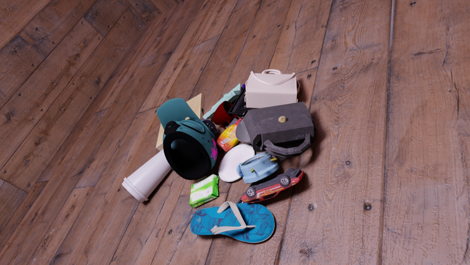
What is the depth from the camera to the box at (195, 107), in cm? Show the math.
Edge pixels: (157, 139), (203, 102)
Real size across the line of sight ~ 28.6 cm
Size in pixels = sqrt((203 - 157)**2 + (139 - 102)**2) = 59 px
Focal length ~ 340 px
Depth = focal length * real size / size in pixels = 340 * 28.6 / 59 = 164.8 cm
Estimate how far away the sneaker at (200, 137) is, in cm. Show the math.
Edge pixels: (176, 122), (215, 162)
Real size across the line of sight ~ 23.4 cm
Size in pixels = sqrt((215 - 176)**2 + (162 - 122)**2) = 56 px
Depth = focal length * real size / size in pixels = 340 * 23.4 / 56 = 142.1 cm
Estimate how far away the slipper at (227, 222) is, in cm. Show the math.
Edge pixels: (191, 218), (275, 224)
Real size across the line of sight ~ 24.5 cm
Size in pixels = sqrt((275 - 191)**2 + (224 - 218)**2) = 84 px
Depth = focal length * real size / size in pixels = 340 * 24.5 / 84 = 99.2 cm
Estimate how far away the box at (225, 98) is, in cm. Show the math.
Edge pixels: (202, 117), (241, 89)
Real size across the line of sight ~ 20.6 cm
Size in pixels = sqrt((241 - 202)**2 + (117 - 89)**2) = 48 px
Depth = focal length * real size / size in pixels = 340 * 20.6 / 48 = 145.9 cm
